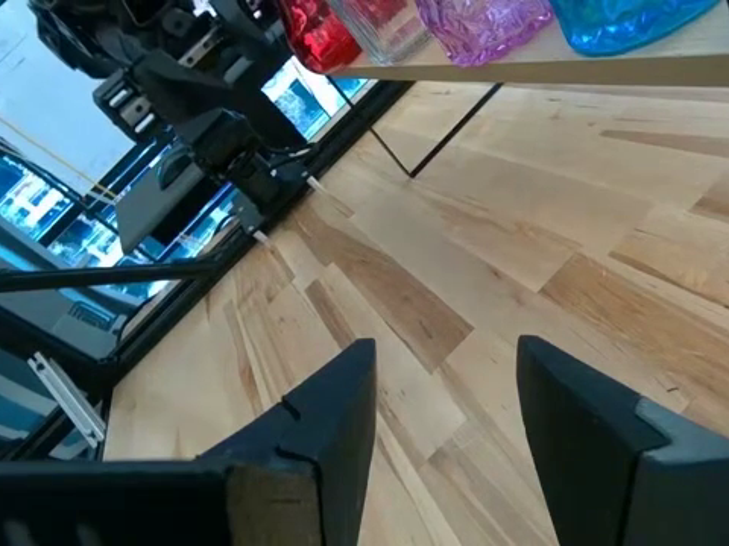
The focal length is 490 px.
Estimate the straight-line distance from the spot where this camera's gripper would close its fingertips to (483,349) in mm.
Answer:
217

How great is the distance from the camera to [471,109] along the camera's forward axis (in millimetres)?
543

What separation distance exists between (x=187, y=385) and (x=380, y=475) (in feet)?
1.118

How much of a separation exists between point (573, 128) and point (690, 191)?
0.140m

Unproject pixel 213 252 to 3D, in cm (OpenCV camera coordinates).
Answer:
(-22.3, -3.0, 75.2)

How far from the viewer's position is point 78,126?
2848 millimetres

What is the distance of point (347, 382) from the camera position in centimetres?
8.1

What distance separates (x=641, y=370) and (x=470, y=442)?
0.101m

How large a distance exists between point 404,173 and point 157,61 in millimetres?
263

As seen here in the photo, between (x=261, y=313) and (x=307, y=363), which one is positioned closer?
(x=307, y=363)

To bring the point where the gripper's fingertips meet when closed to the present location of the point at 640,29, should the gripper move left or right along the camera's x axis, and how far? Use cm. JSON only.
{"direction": "right", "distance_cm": 6.9}

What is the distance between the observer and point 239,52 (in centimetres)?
45.2

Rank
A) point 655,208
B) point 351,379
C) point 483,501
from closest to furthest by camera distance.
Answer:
1. point 351,379
2. point 483,501
3. point 655,208

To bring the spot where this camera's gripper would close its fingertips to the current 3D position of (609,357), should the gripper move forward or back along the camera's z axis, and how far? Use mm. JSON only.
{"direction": "forward", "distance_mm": 145}

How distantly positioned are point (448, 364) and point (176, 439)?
0.326 meters

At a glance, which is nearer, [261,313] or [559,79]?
[559,79]

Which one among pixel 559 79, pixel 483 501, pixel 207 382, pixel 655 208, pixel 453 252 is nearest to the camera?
pixel 559 79

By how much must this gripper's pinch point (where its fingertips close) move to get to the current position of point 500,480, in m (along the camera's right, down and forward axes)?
(0.052, 0.090, 0.144)

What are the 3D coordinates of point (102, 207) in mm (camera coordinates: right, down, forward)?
(-1556, -394, 3056)

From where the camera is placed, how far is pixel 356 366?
0.088 m

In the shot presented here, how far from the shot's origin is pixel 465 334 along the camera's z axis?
33.5cm

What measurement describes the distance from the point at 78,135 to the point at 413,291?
3.056 metres

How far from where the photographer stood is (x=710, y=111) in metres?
0.311

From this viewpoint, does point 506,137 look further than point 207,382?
No

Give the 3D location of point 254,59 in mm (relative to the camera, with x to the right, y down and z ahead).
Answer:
(-97, -189, 444)

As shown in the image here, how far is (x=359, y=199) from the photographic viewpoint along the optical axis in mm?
590

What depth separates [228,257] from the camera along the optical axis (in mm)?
727
